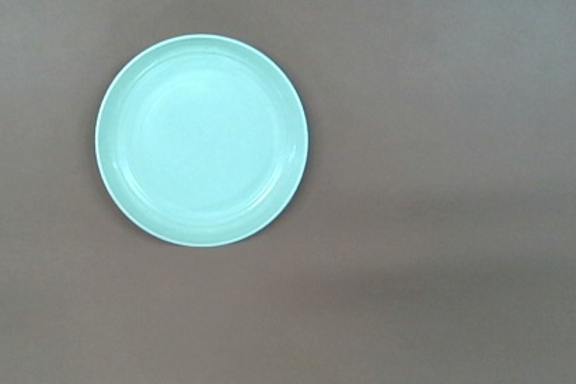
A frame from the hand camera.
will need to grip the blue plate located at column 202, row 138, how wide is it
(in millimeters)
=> Something like 199 mm.
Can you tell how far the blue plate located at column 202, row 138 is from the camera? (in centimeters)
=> It's roughly 52.7 cm from the lens.
